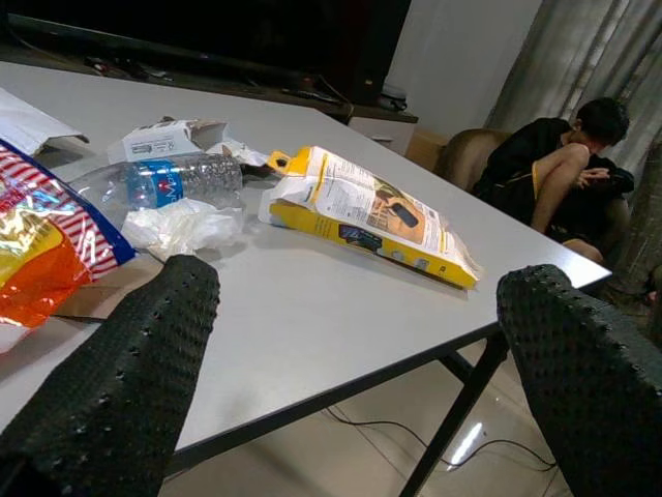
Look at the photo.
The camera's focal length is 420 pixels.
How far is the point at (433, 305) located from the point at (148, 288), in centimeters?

Around 29.9 centimeters.

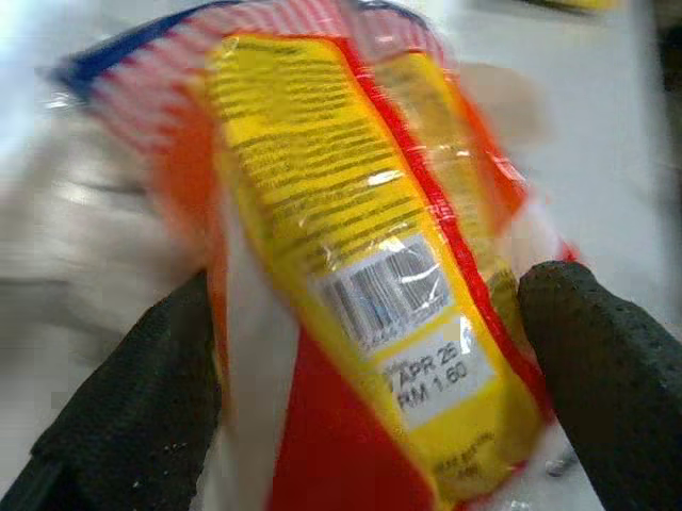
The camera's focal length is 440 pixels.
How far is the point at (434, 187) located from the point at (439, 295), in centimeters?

Around 2.6 centimeters.

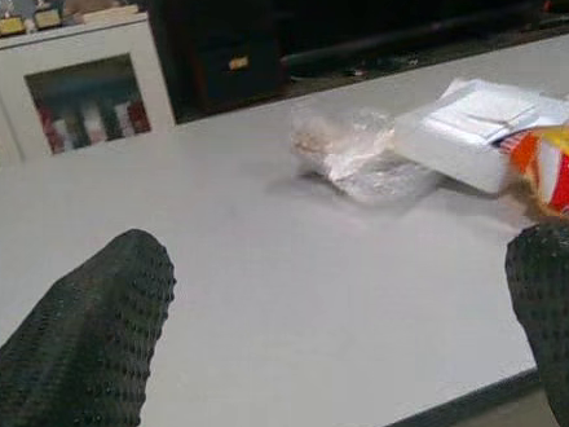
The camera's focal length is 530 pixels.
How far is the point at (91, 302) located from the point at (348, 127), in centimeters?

Around 43.7 centimeters.

